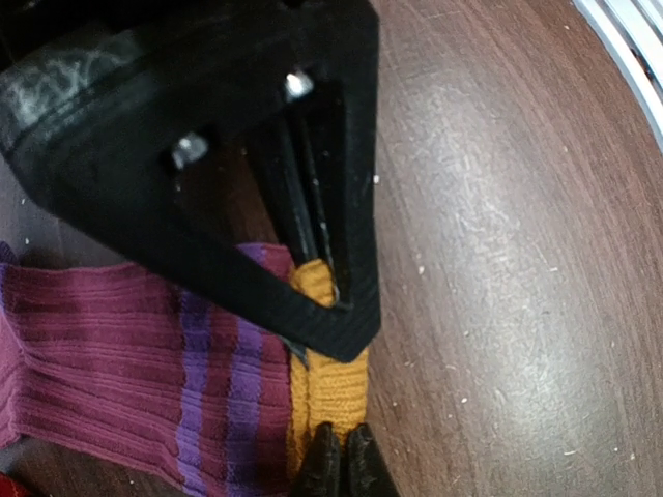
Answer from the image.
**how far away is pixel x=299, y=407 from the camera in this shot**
0.089 m

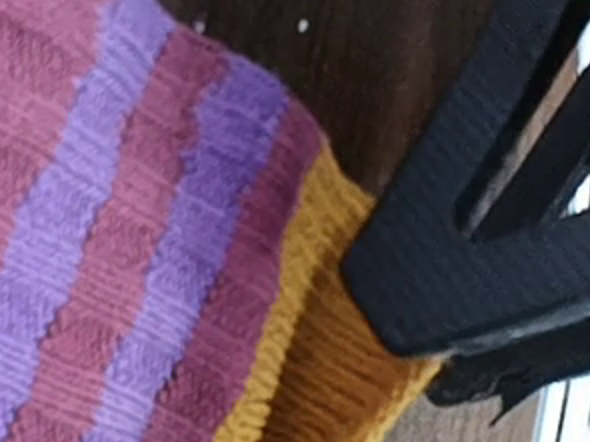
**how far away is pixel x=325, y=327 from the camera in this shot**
0.096 m

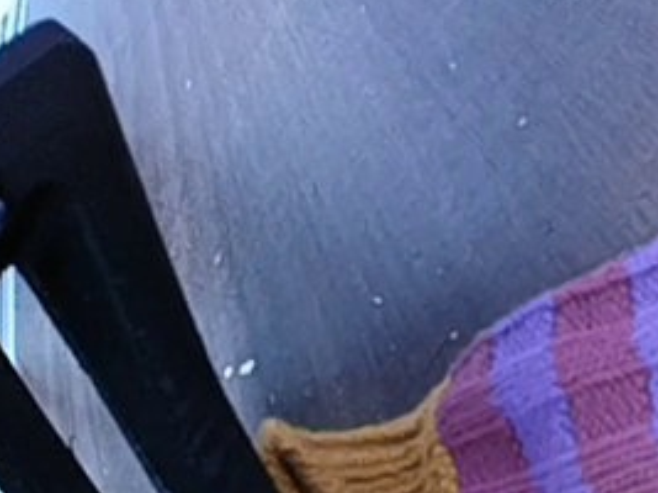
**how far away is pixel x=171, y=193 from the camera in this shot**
0.217 m

